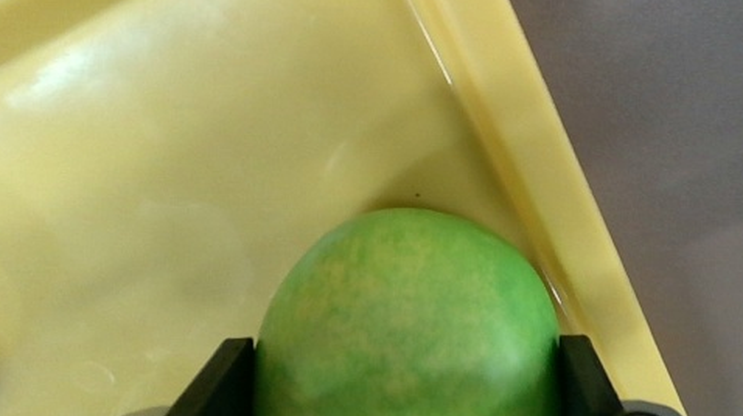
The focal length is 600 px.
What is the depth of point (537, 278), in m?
0.159
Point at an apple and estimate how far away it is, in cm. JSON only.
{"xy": [408, 360], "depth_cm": 13.0}
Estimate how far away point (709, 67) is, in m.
0.165
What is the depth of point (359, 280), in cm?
14.0
